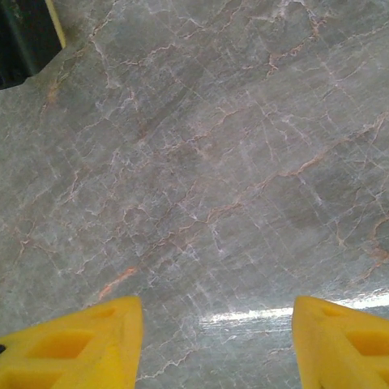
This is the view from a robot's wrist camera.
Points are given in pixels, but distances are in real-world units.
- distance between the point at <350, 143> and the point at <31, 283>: 32.1 cm
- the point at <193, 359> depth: 25.6 cm
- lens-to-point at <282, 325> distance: 21.9 cm
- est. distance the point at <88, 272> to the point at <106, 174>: 9.5 cm
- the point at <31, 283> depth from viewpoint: 33.1 cm
